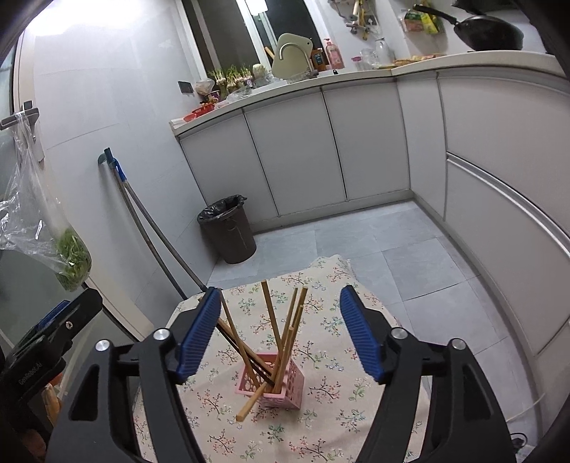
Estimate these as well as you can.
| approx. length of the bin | 14.3 inches |
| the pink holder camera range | 10.2 inches |
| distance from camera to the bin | 40.7 inches |
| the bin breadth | 9.1 inches |
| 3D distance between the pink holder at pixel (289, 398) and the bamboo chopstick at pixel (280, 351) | 3.1 inches |
